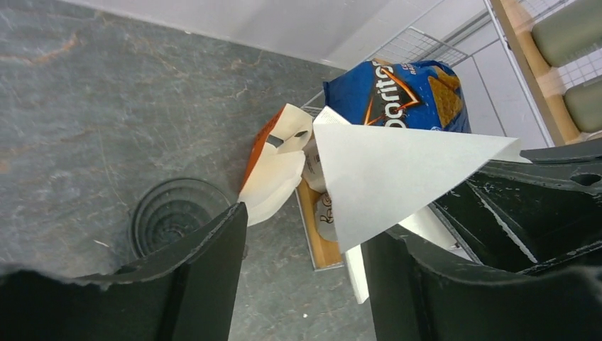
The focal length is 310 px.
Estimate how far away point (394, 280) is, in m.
0.091
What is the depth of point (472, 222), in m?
0.161
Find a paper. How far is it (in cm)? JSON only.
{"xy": [392, 167], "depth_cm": 11.9}
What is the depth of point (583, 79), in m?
0.409
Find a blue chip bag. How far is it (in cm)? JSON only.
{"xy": [390, 95], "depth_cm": 42.6}
